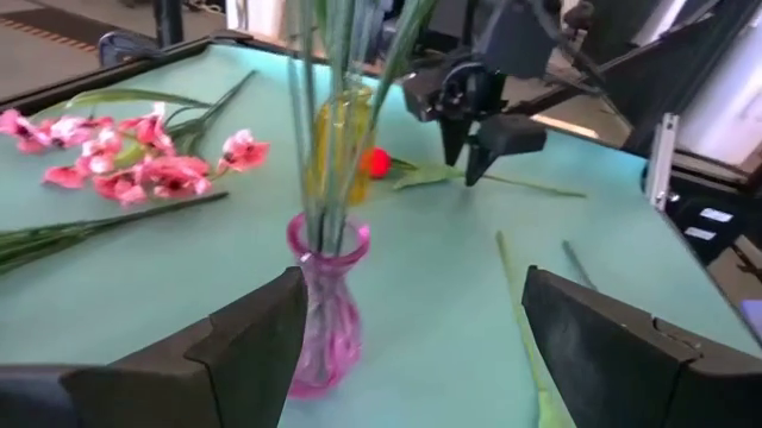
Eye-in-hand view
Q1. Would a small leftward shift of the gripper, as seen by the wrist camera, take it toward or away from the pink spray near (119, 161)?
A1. toward

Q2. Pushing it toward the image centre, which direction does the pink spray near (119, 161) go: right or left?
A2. right

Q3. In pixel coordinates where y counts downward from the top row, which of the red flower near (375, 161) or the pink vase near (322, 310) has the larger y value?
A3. the pink vase

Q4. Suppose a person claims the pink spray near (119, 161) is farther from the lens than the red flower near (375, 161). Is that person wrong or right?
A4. wrong

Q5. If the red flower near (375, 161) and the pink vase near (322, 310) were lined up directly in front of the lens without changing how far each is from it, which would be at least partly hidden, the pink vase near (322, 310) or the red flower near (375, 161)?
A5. the red flower

